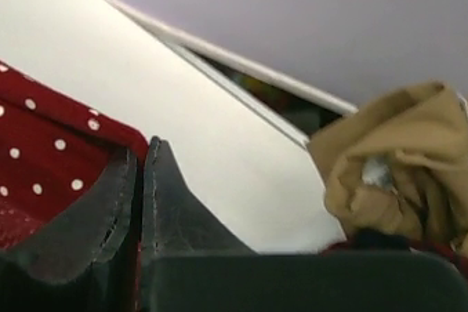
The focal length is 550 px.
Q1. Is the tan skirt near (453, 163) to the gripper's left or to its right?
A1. Right.

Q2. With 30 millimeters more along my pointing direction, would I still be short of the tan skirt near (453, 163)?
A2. Yes.

